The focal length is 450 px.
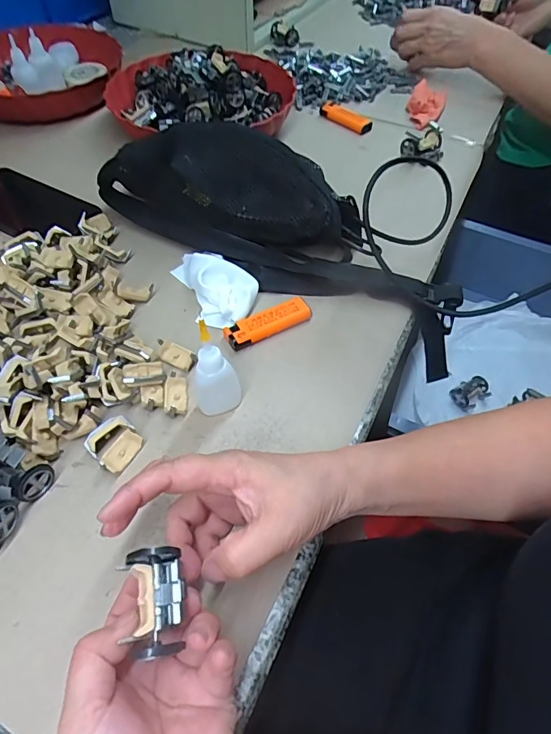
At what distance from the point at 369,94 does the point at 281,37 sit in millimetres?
258

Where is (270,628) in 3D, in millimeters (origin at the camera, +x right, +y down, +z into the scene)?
(-3, 159, 275)

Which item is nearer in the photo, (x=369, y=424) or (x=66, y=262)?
(x=369, y=424)

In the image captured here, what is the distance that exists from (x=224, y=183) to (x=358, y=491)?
1.023ft

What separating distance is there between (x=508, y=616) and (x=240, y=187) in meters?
0.393

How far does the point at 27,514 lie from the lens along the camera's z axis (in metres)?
0.313

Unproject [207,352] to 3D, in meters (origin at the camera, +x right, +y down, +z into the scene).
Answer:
(-0.048, -0.011, 0.317)

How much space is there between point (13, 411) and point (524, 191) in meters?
0.821

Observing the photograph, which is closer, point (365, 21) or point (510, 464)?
point (510, 464)

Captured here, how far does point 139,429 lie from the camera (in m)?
0.349

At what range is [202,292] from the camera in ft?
1.404

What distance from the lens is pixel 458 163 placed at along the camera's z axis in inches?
22.56

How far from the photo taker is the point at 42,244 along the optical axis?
441 mm

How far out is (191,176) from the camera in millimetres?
430

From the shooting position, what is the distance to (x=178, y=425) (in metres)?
0.356

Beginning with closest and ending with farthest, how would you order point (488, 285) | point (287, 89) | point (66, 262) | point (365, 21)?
point (66, 262)
point (287, 89)
point (488, 285)
point (365, 21)

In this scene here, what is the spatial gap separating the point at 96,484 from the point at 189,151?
32.0 cm

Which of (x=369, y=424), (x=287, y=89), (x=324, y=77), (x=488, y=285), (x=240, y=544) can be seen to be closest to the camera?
(x=240, y=544)

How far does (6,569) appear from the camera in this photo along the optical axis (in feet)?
0.962

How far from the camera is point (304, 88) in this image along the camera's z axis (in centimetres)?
70.4

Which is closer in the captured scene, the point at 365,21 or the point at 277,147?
the point at 277,147

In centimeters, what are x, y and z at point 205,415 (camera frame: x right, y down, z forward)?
(-5.6, 3.8, 35.9)

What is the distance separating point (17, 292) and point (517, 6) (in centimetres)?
93.3
